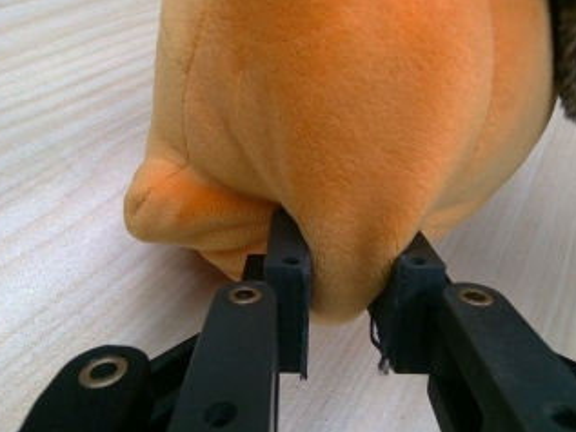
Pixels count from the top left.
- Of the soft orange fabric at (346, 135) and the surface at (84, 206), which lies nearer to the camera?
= soft orange fabric at (346, 135)
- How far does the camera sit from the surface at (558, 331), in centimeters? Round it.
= 18
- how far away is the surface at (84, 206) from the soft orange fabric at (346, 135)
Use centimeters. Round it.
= 11
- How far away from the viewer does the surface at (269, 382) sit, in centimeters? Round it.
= 5
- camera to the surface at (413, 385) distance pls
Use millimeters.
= 144
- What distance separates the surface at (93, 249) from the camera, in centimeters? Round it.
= 14
